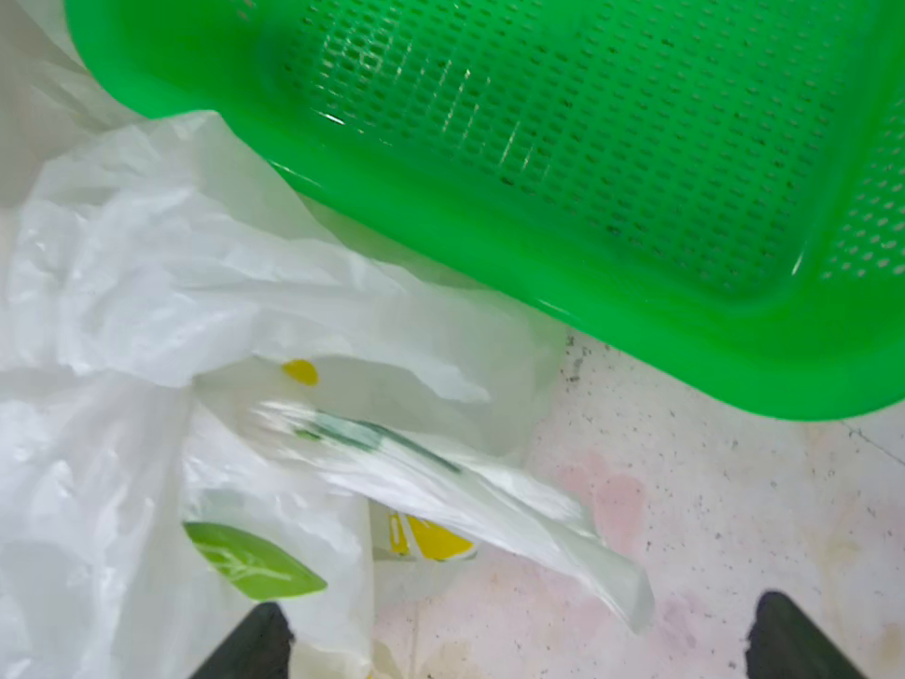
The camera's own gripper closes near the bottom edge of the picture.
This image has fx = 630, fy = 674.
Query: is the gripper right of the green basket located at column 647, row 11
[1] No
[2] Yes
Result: [1] No
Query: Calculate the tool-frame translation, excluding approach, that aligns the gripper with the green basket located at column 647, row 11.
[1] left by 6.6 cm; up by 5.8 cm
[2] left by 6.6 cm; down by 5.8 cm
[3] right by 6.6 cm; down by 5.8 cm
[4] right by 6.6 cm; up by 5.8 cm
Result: [4] right by 6.6 cm; up by 5.8 cm
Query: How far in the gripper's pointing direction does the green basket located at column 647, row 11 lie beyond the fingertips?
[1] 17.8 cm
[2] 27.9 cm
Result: [2] 27.9 cm
